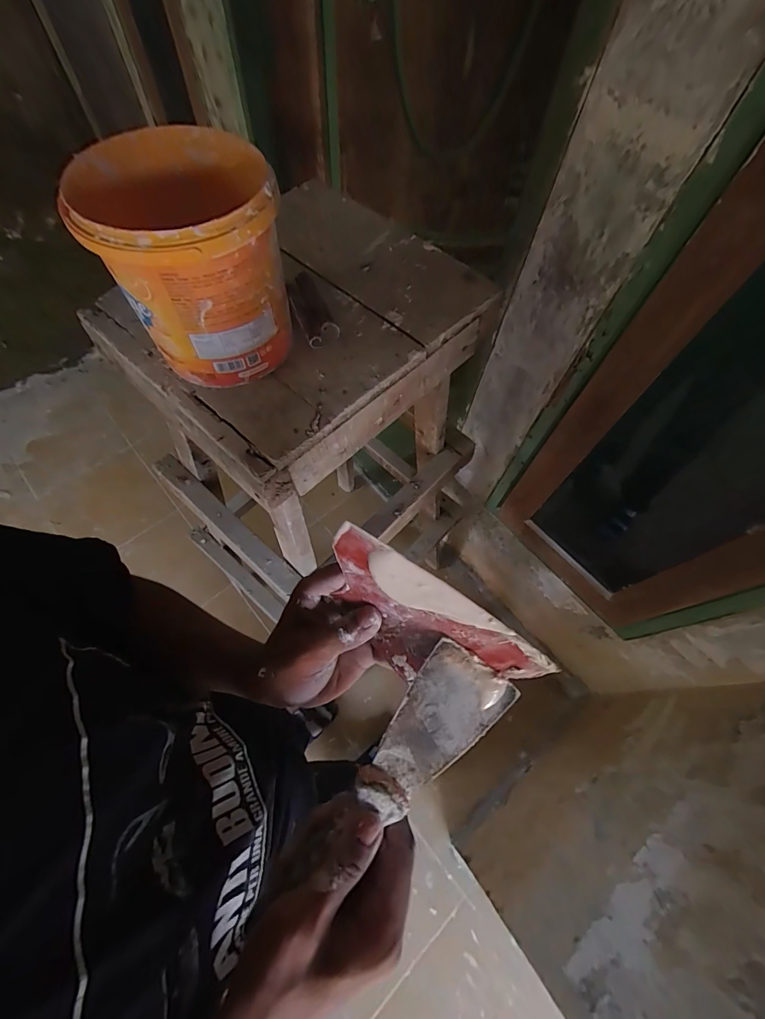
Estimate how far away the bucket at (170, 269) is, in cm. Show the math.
Opposite edges: (197, 125), (198, 385)
True span ≈ 24.7 cm
Span in the image = √((198 - 197)² + (385 - 125)²) = 260 px
Focal length ≈ 400 px
Distance = focal length · true span / span in the image = 400 · 24.7 / 260 = 38.0 cm
